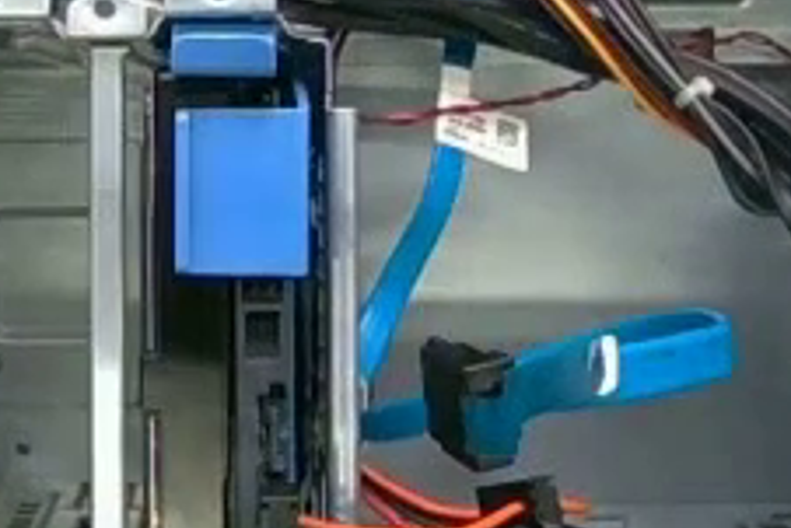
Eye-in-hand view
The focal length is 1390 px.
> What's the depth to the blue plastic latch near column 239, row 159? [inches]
8.6
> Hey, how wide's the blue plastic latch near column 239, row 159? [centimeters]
2.1
